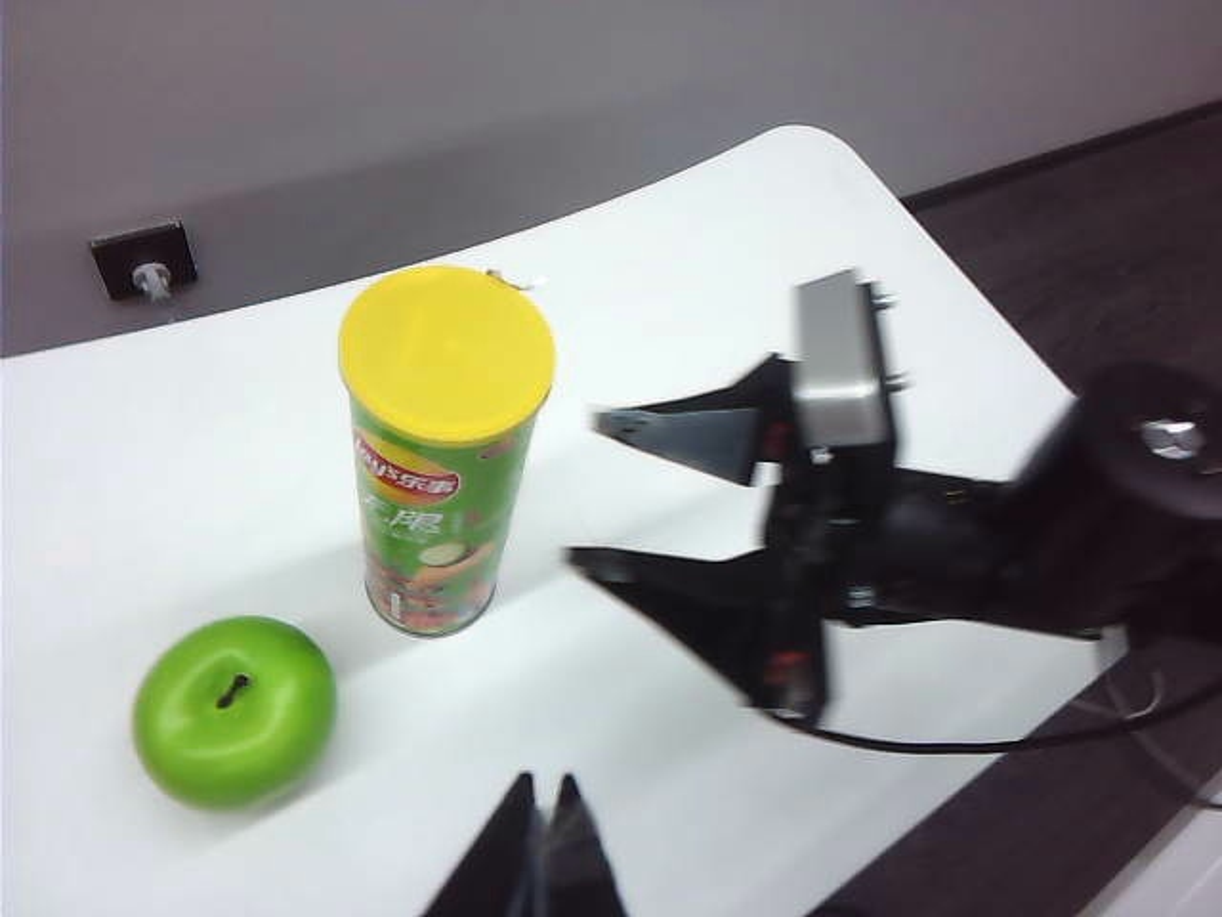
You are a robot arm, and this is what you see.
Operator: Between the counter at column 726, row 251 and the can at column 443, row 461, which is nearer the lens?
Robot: The can.
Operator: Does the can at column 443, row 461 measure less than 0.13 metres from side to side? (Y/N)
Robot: Y.
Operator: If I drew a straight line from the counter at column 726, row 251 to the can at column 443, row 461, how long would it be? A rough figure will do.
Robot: 40 centimetres.
